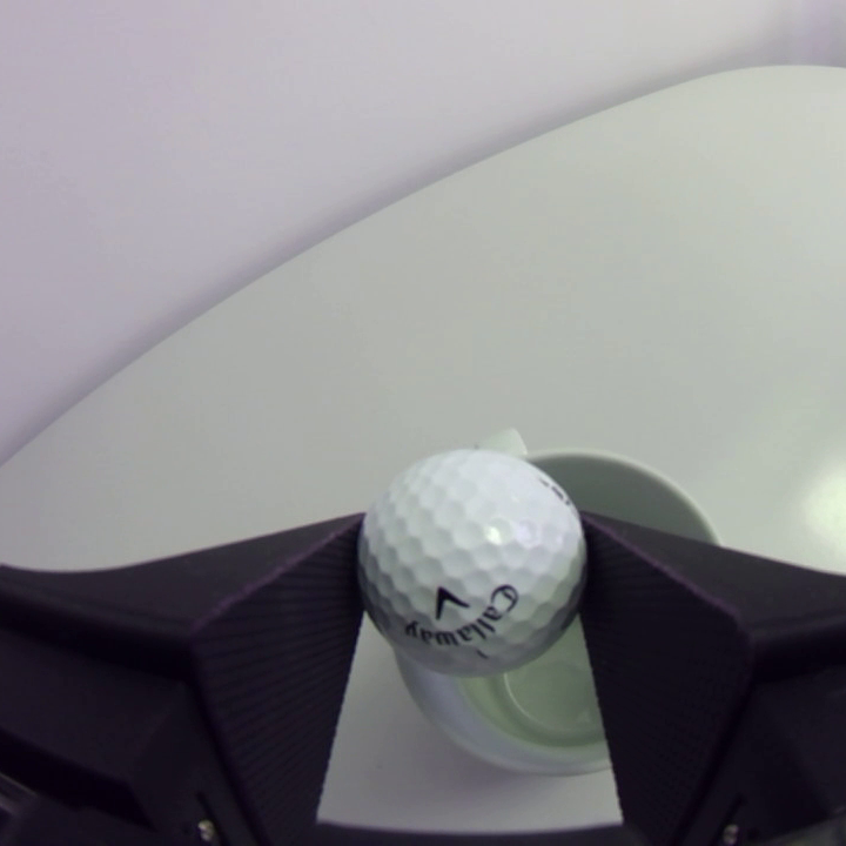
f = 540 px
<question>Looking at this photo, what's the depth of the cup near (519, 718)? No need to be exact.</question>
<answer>around 7 in</answer>
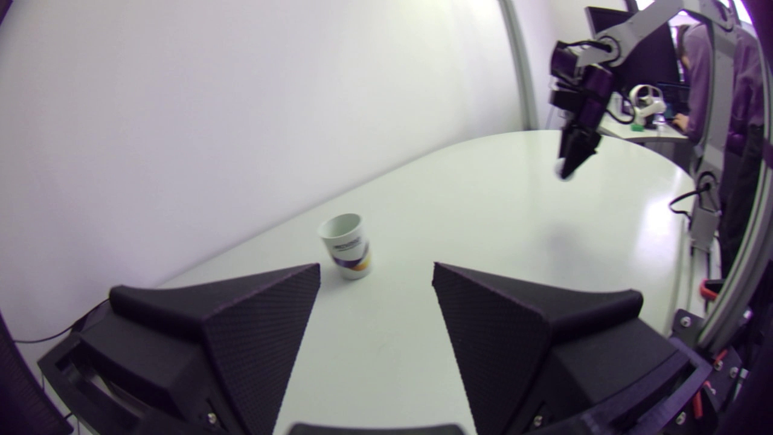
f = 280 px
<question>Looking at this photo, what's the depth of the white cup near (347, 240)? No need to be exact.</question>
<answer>around 18 in</answer>
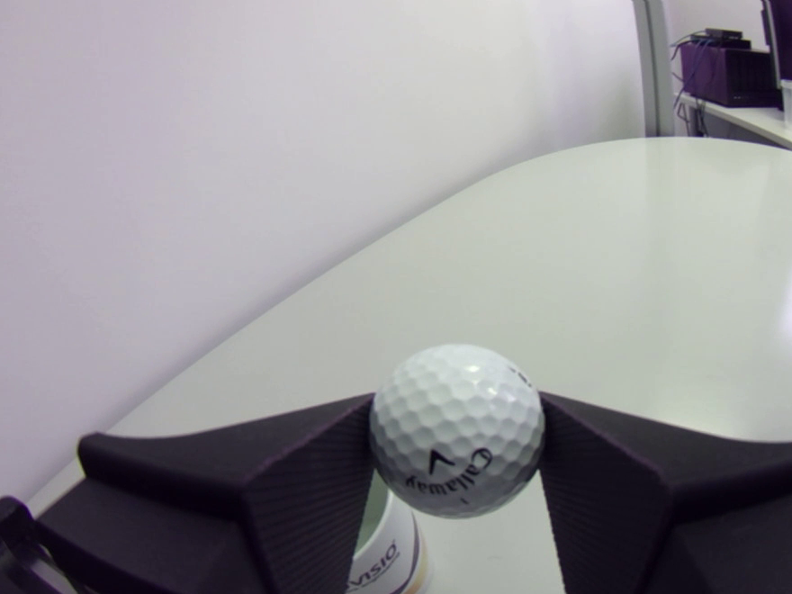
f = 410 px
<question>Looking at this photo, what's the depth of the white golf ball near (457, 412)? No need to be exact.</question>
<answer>around 4 in</answer>
